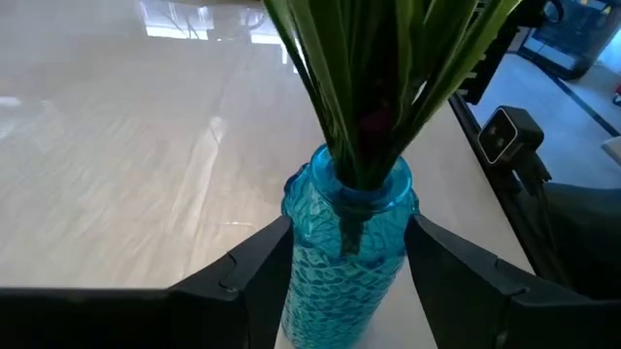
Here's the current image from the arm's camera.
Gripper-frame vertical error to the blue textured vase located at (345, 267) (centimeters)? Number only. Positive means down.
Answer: +1.2
